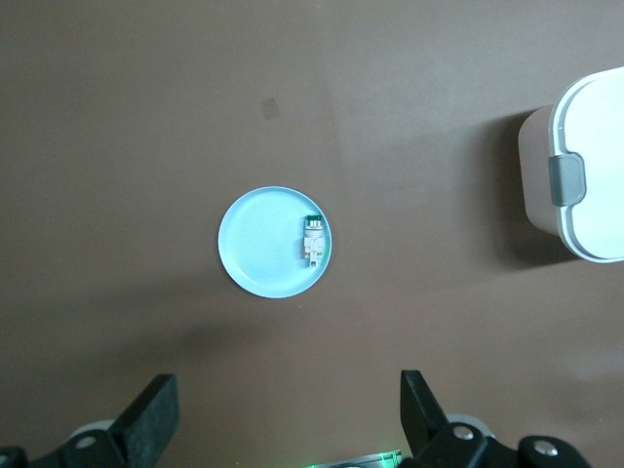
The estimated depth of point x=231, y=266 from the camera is 0.63 m.
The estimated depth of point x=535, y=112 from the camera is 0.56 m.
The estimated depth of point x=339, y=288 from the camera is 0.64 m.
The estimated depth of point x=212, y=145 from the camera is 0.61 m.
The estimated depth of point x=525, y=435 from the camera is 0.69 m.
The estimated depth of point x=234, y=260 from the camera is 0.63 m.
